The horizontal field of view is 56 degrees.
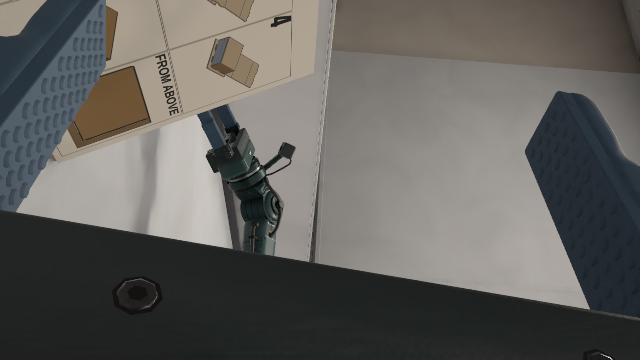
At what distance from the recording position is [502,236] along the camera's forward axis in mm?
3105

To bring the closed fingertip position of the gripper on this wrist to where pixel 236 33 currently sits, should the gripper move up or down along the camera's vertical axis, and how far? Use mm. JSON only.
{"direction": "up", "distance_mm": 120}

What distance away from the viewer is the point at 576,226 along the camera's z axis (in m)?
0.130

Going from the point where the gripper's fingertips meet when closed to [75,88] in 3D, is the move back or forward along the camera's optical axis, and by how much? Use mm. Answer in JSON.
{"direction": "back", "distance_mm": 22}

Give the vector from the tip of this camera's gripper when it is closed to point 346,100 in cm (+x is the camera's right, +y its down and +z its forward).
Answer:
(15.1, -43.8, 335.0)

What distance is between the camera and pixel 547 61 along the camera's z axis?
12.634 feet

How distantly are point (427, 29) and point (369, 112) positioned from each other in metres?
0.868

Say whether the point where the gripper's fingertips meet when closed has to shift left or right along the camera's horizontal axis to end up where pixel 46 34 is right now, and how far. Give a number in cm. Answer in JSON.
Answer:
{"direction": "left", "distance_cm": 5.7}

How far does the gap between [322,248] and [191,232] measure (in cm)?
161.6

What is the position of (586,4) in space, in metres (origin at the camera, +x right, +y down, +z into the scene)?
(1.841, -1.212, 4.143)

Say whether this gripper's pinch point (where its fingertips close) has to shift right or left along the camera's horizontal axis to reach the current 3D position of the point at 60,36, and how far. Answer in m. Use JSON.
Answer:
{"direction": "left", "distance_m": 0.054}

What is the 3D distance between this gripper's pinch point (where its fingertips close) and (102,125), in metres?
0.515

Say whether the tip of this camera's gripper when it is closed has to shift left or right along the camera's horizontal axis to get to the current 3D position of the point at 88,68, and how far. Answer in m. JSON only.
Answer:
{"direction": "left", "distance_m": 0.055}

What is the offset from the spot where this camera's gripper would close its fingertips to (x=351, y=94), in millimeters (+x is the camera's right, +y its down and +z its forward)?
(182, -477, 3374)

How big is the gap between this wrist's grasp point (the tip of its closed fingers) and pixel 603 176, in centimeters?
6.6

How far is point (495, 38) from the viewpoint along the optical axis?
392.8 centimetres

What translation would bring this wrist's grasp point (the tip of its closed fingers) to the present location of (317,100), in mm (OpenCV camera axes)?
(-10, -181, 1409)

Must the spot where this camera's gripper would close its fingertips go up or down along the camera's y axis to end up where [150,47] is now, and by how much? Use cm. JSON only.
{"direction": "up", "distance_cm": 9.8}

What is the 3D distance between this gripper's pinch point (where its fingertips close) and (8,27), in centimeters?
41.8

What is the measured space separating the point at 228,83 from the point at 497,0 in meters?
3.868
